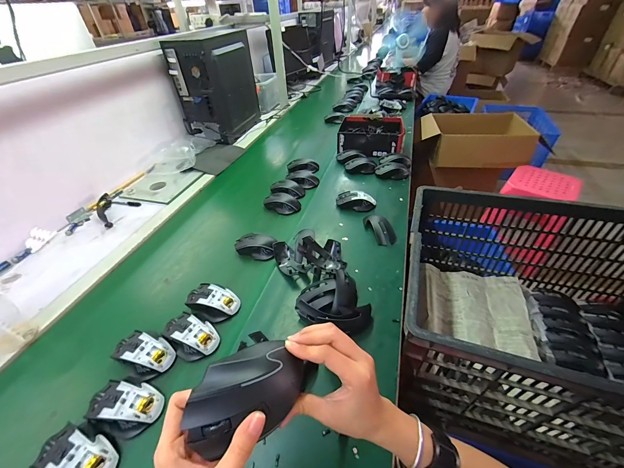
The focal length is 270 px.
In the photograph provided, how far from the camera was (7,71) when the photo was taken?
0.645 metres

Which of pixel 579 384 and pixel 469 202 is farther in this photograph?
pixel 469 202

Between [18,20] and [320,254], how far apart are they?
115.4cm

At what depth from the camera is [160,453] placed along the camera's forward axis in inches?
8.58

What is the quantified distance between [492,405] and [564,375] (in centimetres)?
21.8

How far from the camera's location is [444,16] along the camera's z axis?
2051 mm

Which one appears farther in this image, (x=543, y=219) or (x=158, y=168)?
(x=158, y=168)

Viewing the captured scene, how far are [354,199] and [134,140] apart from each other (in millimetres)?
862

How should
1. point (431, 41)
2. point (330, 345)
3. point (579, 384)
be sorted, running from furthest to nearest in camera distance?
point (431, 41)
point (579, 384)
point (330, 345)

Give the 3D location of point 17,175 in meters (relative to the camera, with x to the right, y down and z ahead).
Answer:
(-0.765, -0.151, 0.708)

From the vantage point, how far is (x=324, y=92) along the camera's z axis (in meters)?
2.199

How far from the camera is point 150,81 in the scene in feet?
3.374

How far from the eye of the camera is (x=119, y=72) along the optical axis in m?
0.902

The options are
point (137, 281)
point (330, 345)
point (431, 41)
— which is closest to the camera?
point (330, 345)

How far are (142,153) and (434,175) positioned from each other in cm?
160.7

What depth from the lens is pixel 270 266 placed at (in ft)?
2.183

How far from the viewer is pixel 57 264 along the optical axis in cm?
72.0

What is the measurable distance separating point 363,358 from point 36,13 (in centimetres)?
135.3

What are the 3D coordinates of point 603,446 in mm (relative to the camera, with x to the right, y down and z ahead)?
(541, 395, 507)

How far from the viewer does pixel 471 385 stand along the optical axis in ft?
1.695

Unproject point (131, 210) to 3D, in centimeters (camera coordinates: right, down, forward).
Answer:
(-58.0, -7.6, 87.8)

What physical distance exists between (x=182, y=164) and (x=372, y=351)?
927 mm

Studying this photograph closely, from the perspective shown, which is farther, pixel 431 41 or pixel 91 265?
pixel 431 41
